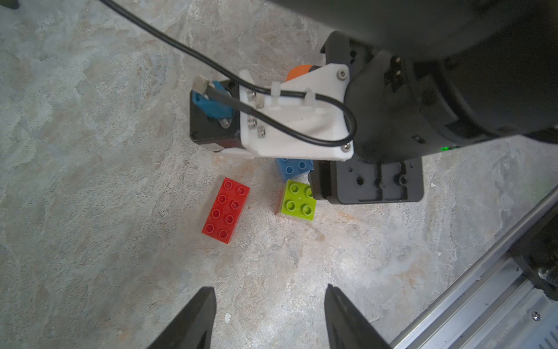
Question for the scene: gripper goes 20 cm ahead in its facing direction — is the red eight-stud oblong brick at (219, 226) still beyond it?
no
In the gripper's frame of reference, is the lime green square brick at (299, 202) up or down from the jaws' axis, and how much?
down by 2.0 cm
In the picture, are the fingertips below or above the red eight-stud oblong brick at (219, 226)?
below
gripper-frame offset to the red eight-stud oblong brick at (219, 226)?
left by 5.6 cm, then down by 4.6 cm, then forward by 10.7 cm
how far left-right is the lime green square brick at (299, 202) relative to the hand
right by 2.9 cm
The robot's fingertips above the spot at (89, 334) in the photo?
yes
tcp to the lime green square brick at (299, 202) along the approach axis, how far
around 10.9 cm
